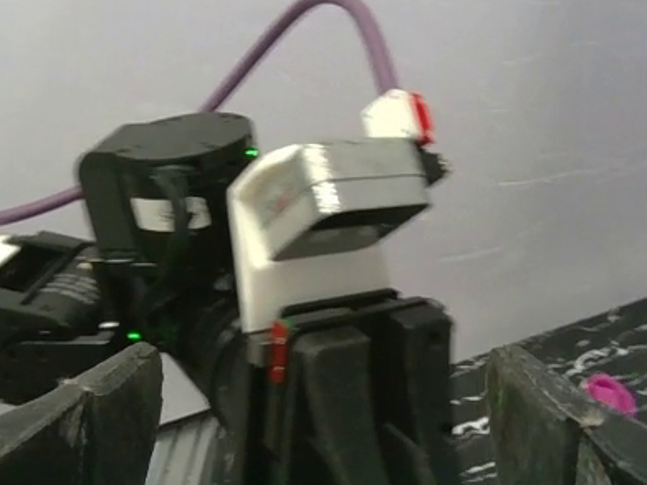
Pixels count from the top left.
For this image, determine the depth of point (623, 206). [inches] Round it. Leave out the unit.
26
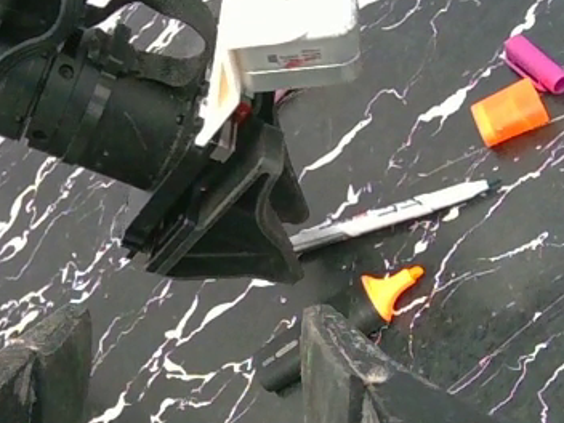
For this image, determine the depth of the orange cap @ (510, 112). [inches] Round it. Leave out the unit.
14
